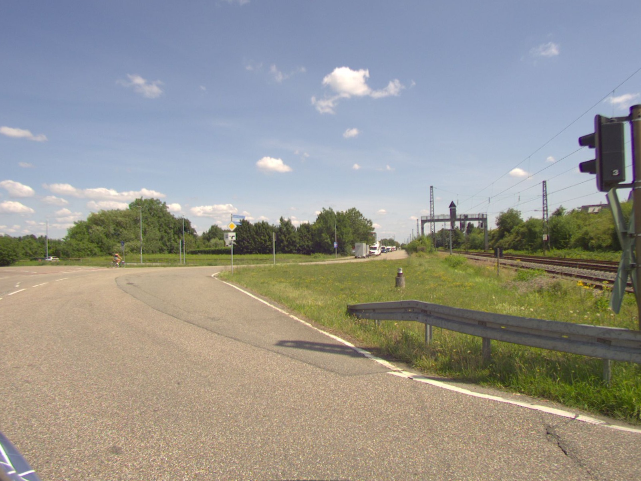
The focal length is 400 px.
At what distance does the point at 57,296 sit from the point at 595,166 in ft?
54.5

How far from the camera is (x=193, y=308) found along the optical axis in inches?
416

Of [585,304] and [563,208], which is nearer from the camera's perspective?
[585,304]

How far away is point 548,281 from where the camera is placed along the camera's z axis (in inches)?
526

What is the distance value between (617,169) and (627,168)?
9 cm

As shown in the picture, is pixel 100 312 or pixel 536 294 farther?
pixel 536 294

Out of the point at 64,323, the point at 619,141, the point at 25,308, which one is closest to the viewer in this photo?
the point at 619,141

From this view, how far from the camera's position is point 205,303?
1148 centimetres

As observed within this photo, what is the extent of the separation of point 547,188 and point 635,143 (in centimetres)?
6217

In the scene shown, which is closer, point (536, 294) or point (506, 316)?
point (506, 316)

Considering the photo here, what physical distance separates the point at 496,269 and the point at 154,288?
17379 mm

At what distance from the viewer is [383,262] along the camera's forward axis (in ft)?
147

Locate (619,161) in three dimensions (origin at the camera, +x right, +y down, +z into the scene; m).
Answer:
(3.05, -0.78, 4.15)

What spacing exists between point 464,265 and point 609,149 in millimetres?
31962

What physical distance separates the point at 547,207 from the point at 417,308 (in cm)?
5751

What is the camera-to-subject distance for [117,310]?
34.8ft

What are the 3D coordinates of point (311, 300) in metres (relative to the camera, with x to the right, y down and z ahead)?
(-0.27, 1.75, 11.91)

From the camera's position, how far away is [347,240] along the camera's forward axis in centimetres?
7796

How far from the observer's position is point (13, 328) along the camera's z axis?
810cm

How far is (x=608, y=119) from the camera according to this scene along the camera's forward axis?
425 cm

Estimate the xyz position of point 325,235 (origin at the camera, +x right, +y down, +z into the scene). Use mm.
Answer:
(938, -880, 77118)

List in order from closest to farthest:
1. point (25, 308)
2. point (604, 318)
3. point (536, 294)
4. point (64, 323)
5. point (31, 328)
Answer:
point (604, 318) → point (31, 328) → point (64, 323) → point (25, 308) → point (536, 294)

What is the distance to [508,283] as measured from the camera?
17.2m
